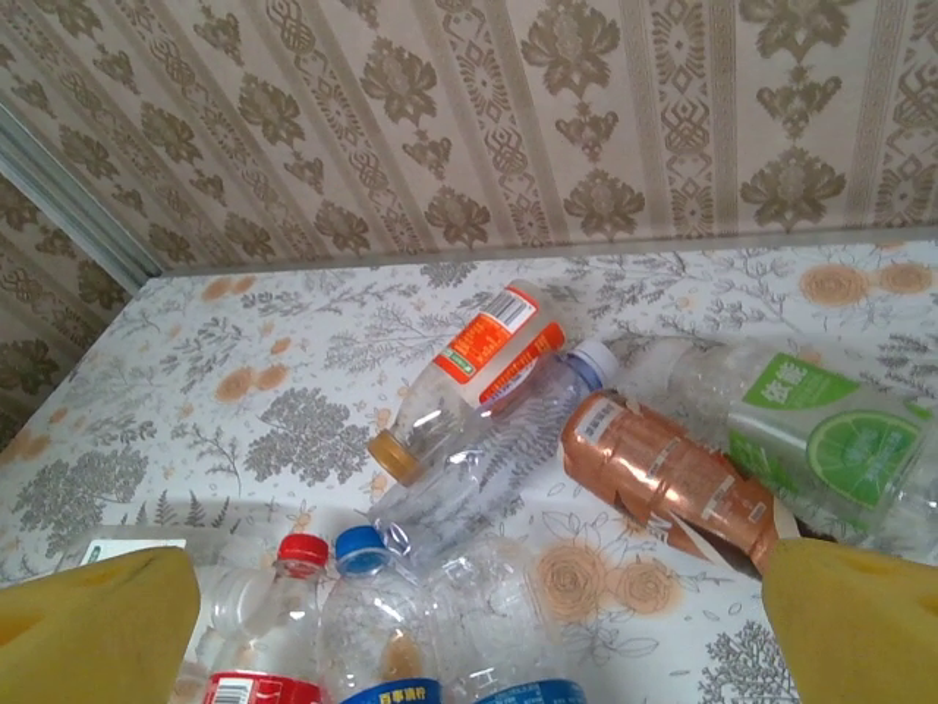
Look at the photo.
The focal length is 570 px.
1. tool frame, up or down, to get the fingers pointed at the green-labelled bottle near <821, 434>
down
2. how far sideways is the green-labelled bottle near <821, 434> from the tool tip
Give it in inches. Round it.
right: 6
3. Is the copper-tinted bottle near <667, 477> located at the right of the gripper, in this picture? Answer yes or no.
Yes.
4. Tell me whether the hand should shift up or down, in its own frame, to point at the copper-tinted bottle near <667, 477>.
down
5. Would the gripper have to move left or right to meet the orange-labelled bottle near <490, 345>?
right
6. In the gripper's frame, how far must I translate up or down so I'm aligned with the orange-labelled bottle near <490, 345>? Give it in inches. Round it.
down: 3
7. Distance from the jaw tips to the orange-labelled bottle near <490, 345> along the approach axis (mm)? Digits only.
273
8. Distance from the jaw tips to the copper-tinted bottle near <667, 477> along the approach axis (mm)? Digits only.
159
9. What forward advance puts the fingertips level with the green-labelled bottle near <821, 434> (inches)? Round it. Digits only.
6
